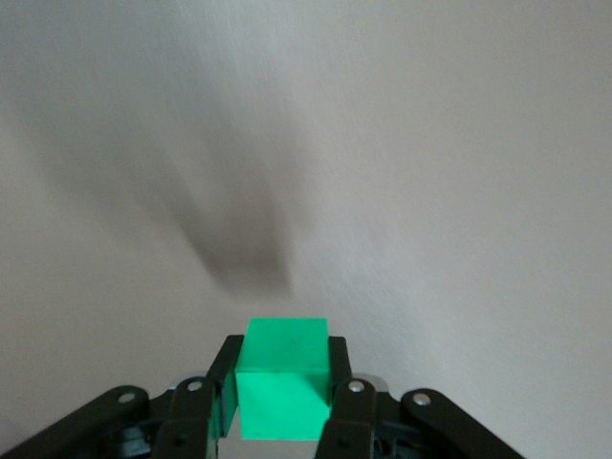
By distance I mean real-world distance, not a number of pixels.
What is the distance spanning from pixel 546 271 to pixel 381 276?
102 millimetres

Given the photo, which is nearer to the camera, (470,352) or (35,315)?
(35,315)

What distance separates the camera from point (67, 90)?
18.1 centimetres

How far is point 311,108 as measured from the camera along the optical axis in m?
0.190

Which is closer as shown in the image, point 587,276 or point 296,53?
point 296,53

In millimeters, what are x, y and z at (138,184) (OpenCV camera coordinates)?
(-90, -26, 194)

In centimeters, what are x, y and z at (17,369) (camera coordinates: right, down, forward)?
(-17.3, 8.1, 21.8)

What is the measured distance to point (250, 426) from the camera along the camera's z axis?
5.29 inches

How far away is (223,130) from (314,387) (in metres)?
0.131

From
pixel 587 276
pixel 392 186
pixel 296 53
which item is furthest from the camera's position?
pixel 587 276

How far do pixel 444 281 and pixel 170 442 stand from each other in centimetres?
17.7

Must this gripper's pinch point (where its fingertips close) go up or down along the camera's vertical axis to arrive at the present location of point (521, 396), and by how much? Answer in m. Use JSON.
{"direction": "down", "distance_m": 0.047}

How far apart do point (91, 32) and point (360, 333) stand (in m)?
0.213

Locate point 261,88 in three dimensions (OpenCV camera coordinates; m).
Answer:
(-0.024, -0.073, 0.186)

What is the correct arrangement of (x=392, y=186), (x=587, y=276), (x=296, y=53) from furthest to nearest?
(x=587, y=276) > (x=392, y=186) > (x=296, y=53)

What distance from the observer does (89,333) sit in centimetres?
21.5

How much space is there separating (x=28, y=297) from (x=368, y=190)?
0.657 ft

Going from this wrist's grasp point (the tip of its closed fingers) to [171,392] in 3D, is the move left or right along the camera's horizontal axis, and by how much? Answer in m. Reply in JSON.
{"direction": "left", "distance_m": 0.036}

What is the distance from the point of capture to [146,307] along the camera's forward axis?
213 millimetres

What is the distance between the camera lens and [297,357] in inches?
5.32

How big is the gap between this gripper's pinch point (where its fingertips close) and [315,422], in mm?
34

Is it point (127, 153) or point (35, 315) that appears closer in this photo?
point (127, 153)

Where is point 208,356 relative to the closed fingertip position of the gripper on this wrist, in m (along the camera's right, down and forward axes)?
(-0.050, 0.012, 0.060)

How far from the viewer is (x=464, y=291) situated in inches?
8.78

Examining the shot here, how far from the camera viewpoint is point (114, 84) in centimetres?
18.1

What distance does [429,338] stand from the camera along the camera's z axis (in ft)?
0.756

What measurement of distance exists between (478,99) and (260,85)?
0.114 metres
